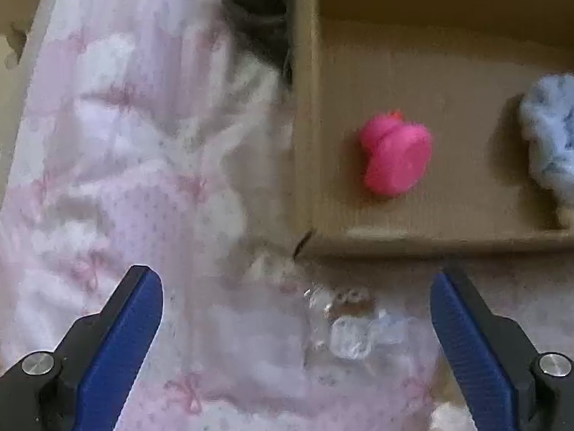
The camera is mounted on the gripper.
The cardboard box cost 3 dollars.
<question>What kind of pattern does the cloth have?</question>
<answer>It has pale patches, small dots and bow-like shapes.</answer>
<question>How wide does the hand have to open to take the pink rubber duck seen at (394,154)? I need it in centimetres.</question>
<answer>4.2 cm</answer>
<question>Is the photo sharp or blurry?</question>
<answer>The photo is rather soft and blurry, with little fine detail.</answer>
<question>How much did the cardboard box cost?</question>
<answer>It cost 3 dollars.</answer>
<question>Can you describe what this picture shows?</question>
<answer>A robot gripper is held over a patterned cloth with a clear plastic packet on it, beside an open cardboard box holding a bright pink object and a fluffy pale blue one.</answer>
